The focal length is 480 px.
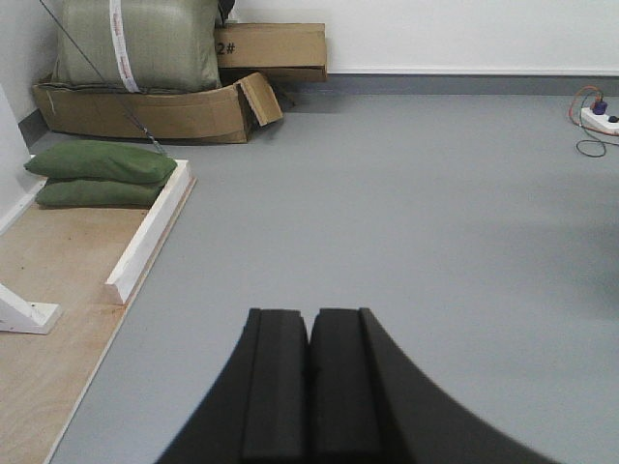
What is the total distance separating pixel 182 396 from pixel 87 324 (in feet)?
1.20

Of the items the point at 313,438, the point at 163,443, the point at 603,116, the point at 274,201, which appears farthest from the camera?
the point at 603,116

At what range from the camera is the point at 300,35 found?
2.13 metres

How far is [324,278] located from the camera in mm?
1417

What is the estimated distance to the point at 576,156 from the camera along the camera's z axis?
1.95 meters

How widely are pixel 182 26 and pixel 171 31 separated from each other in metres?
0.05

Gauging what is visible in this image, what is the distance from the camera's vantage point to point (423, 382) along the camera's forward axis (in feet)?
0.33

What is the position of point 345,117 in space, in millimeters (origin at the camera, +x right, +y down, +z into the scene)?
(178, -483, 2303)

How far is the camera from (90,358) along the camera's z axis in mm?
1198

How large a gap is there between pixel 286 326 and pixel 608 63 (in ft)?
9.03

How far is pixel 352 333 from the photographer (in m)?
0.12

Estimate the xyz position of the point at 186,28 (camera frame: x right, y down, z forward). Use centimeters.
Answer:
(-48.1, -74.2, 188.2)

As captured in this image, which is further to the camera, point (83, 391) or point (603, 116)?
point (603, 116)

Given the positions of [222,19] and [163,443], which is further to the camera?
[222,19]

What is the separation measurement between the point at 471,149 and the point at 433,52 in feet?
2.08

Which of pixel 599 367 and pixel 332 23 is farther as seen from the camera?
pixel 332 23

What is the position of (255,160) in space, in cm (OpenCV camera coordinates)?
(-22.2, -23.6, 199.1)

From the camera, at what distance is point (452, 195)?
1.75 metres

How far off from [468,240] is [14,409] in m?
1.32

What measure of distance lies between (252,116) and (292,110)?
26.5 cm

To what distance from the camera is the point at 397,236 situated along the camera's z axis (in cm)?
156.9

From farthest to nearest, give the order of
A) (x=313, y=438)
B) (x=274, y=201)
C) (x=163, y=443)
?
(x=274, y=201) → (x=163, y=443) → (x=313, y=438)

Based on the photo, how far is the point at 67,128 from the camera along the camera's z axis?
2181 millimetres
